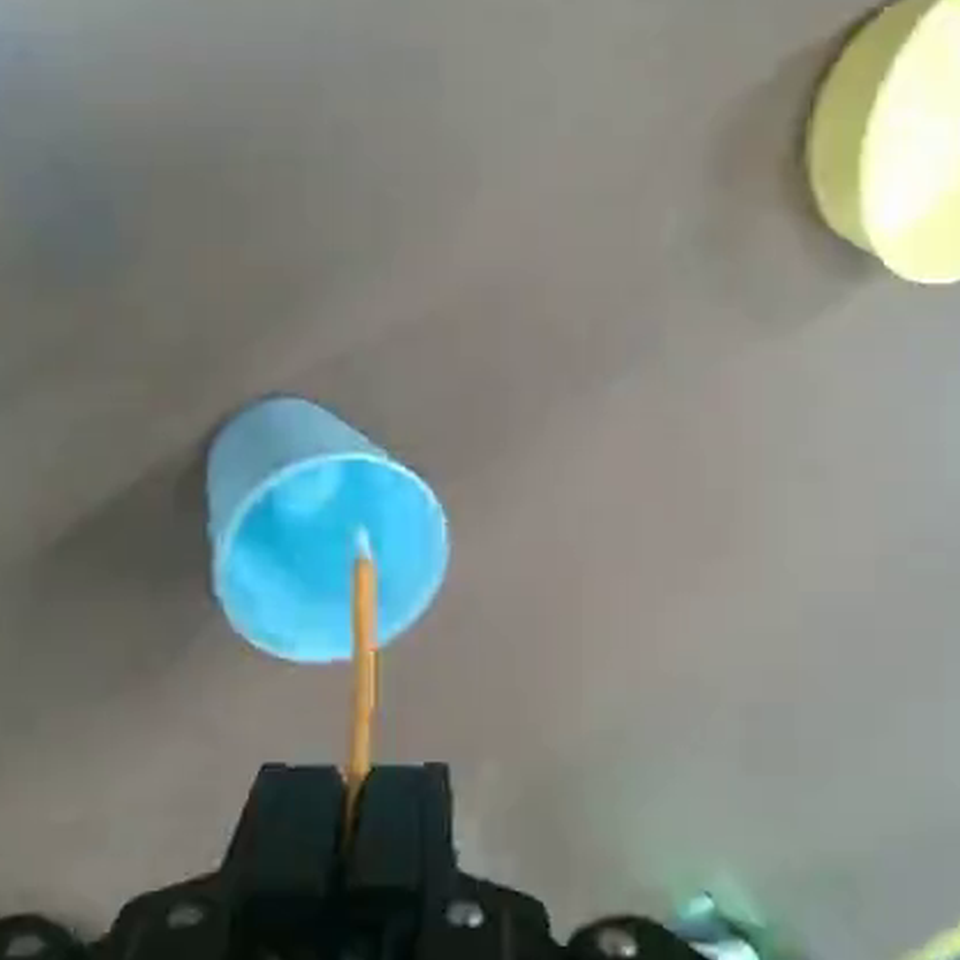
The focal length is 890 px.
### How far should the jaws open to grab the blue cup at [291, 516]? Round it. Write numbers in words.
Eight centimetres.

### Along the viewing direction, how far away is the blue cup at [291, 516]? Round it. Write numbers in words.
Thirty-six centimetres.

